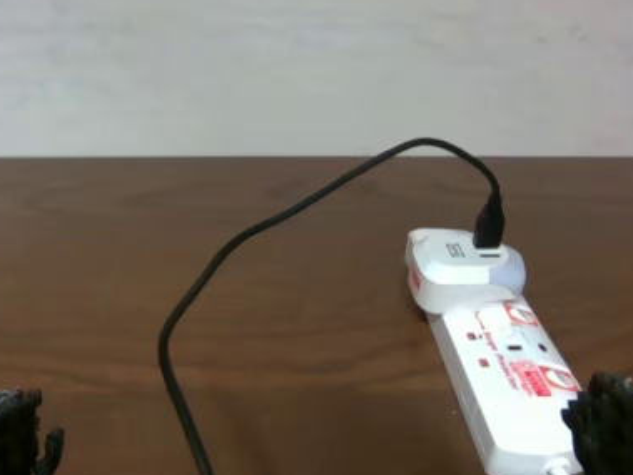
Drag the socket at column 516, row 375 horizontally toward the nearest side edge of the frame. Which of its sides is at the front, right or left?
Answer: right
In a coordinate system for this image where y increases upward, would the socket at column 516, row 375 get a lower y value than the white adapter at column 456, row 263?
Answer: yes
If the white adapter at column 456, row 263 were moved to the opposite side of the gripper, would it then be to the right of the gripper from the camera's view?
Answer: no
Relative to the socket at column 516, row 375, is a rightward gripper move in the camera view a move toward or away from it?
Answer: toward
